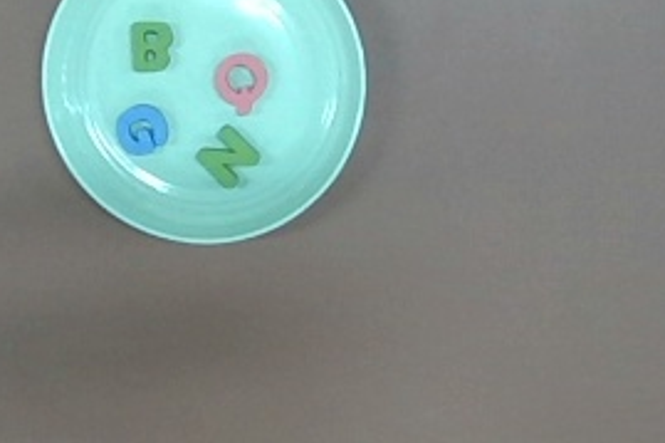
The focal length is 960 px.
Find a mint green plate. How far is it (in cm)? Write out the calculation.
Location: (201, 63)
Opposite edges: (43, 81), (364, 81)
Span in pixels = 364 - 43 = 321 px
True span ≈ 19.7 cm
Depth = focal length * true span / span in pixels = 960 * 19.7 / 321 = 58.9 cm
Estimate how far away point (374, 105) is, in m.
0.61
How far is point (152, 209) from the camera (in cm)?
60.6
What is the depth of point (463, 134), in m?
0.61
